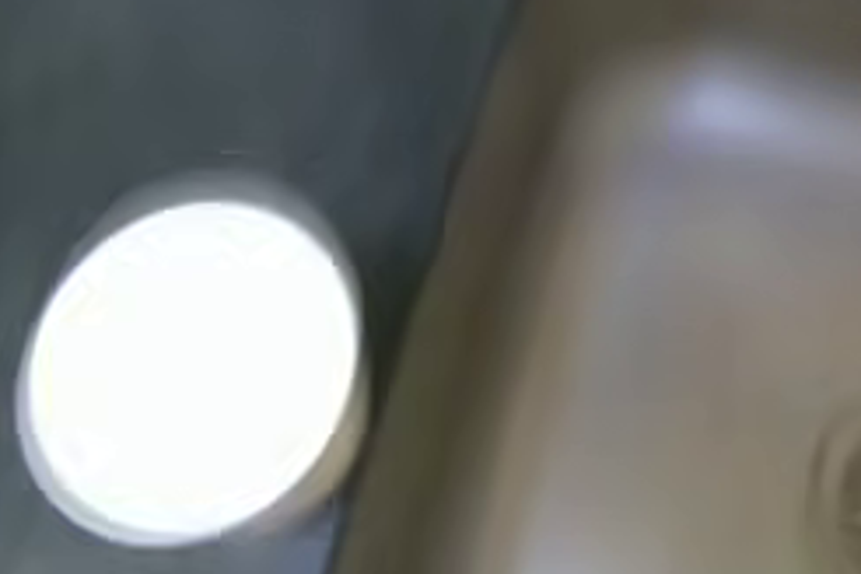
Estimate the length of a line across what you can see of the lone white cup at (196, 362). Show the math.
Physical span ≈ 8.3 cm
Endpoints: (22, 362), (365, 362)
Apparent span = 365 − 22 = 343 px
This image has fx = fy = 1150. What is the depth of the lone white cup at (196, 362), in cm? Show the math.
Distance = focal length × physical span ÷ apparent span = 1150 × 8.3 ÷ 343 = 27.8 cm
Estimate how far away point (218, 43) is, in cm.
38.6
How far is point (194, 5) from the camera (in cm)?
39.3
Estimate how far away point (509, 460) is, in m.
0.331
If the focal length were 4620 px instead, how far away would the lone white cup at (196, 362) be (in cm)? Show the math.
Distance = focal length × physical span ÷ apparent span = 4620 × 8.3 ÷ 343 = 111.8 cm
